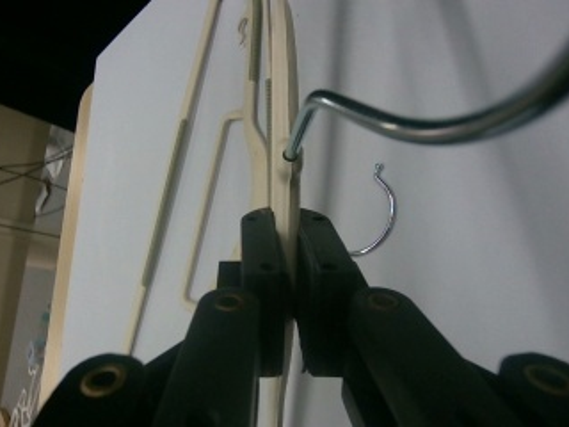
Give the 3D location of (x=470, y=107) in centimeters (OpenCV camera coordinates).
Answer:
(9.1, -5.2, 19.7)

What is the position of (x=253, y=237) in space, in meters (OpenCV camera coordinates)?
(-0.008, 0.006, 0.096)

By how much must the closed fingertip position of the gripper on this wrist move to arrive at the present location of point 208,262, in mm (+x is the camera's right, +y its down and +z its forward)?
(-57, 29, 172)

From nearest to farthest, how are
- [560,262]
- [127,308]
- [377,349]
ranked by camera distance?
[377,349], [560,262], [127,308]

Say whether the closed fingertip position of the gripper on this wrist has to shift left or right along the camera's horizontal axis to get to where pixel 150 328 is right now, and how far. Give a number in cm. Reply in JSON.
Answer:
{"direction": "left", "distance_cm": 11.1}

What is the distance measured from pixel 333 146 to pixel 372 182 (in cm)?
3.8

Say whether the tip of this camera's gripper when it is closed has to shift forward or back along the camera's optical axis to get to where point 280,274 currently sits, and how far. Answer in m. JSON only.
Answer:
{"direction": "back", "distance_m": 0.033}

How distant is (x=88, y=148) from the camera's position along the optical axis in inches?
18.73

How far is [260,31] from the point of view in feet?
1.002

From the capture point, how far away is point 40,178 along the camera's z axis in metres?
1.456

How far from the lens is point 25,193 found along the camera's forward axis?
4.626ft

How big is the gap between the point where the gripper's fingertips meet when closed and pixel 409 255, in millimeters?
106

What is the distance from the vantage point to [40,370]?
172.6 cm

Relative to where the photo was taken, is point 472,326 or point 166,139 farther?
point 166,139

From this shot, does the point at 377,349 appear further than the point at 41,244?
No

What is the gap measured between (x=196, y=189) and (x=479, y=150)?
0.684ft

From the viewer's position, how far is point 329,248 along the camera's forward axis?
91 mm

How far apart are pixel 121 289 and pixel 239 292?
1.038 feet

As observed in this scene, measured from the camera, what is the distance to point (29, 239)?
4.595 ft

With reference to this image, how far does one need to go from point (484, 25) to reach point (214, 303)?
0.207 m

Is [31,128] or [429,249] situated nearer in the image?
[429,249]

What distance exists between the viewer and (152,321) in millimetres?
312

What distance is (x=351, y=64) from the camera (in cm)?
25.0

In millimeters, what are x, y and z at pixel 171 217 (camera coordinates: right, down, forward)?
(-99, 4, 329)

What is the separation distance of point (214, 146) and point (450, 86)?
0.579ft

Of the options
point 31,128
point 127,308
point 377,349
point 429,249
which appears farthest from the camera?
point 31,128

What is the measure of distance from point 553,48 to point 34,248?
5.704 ft
